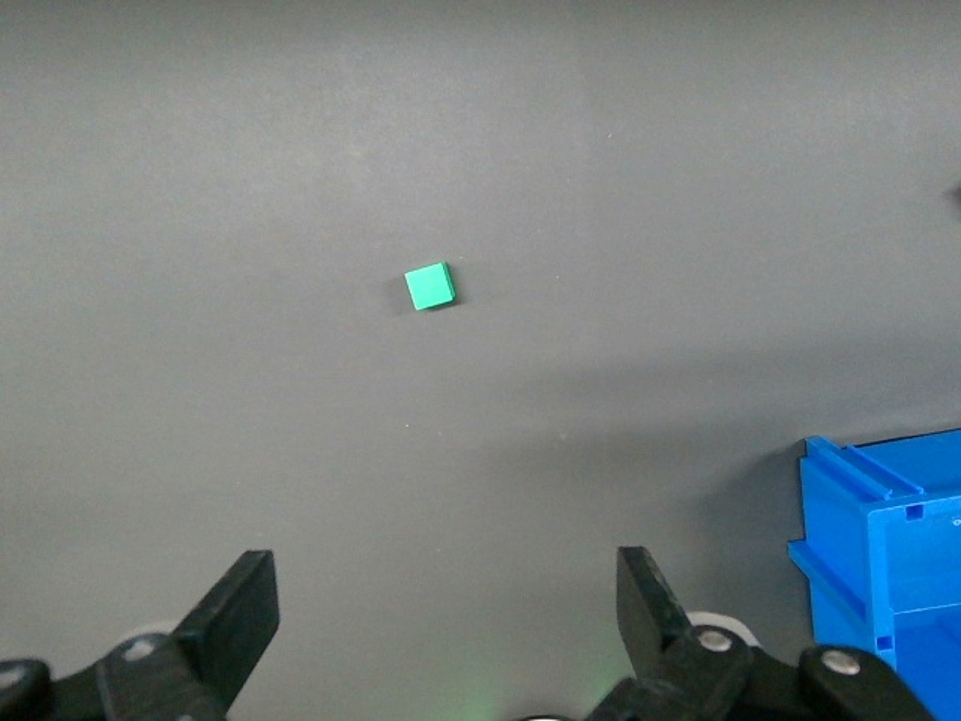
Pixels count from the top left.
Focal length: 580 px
### Given the gripper's current pointing direction, how far ahead of the fingertips is the green cube? In cm, please. Just the number.
37.8

